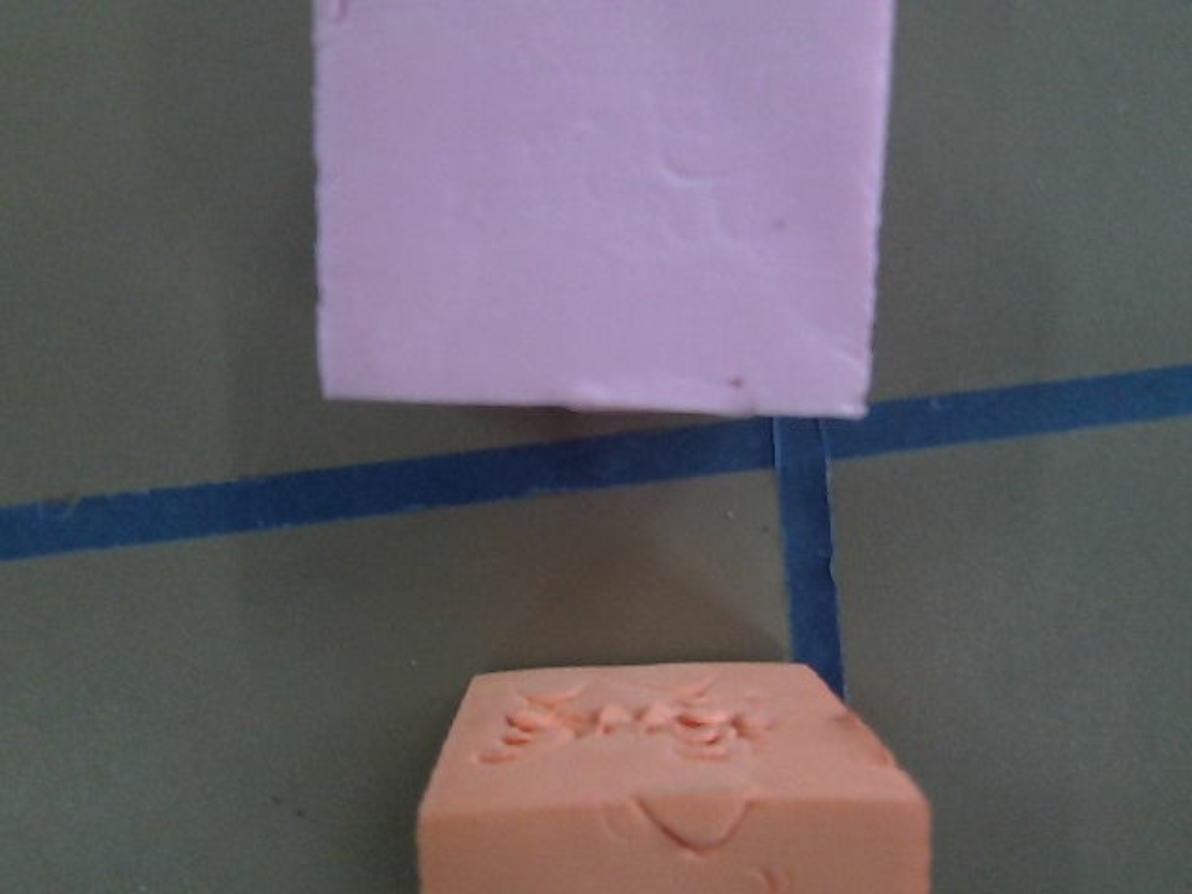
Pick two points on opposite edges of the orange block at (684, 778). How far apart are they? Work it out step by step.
Real size ~ 6.3 cm
Opposite edges: (431, 778), (909, 778)
Size in pixels = 909 - 431 = 478 px
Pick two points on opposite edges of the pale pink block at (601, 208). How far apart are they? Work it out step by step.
Real size ~ 6.1 cm
Opposite edges: (319, 208), (878, 208)
Size in pixels = 878 - 319 = 559 px
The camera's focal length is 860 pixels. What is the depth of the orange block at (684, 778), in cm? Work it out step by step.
Distance from the camera = focal length * real size / size in pixels = 860 * 6.3 / 478 = 11.3 cm
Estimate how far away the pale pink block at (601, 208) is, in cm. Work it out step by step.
Distance from the camera = focal length * real size / size in pixels = 860 * 6.1 / 559 = 9.4 cm
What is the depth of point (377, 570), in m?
0.158
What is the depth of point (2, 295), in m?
0.147
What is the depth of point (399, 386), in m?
0.096
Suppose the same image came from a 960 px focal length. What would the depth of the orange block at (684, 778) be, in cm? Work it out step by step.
Distance from the camera = focal length * real size / size in pixels = 960 * 6.3 / 478 = 12.7 cm
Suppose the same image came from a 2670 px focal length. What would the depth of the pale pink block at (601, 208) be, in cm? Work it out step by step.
Distance from the camera = focal length * real size / size in pixels = 2670 * 6.1 / 559 = 29.1 cm
